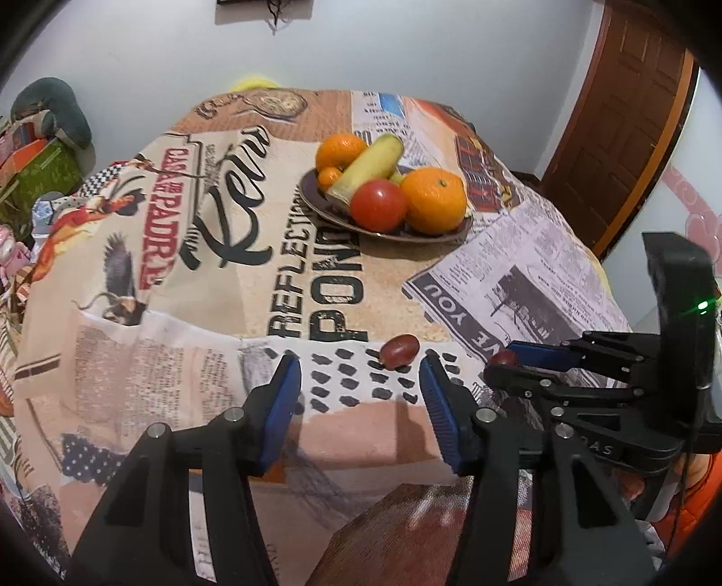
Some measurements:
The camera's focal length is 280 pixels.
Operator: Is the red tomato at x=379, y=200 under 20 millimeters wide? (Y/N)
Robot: N.
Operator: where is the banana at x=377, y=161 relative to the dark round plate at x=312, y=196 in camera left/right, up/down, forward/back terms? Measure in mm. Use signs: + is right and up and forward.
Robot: (+65, +35, -7)
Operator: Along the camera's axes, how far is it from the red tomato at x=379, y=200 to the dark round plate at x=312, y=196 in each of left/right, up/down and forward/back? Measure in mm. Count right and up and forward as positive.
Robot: (-64, +22, +49)
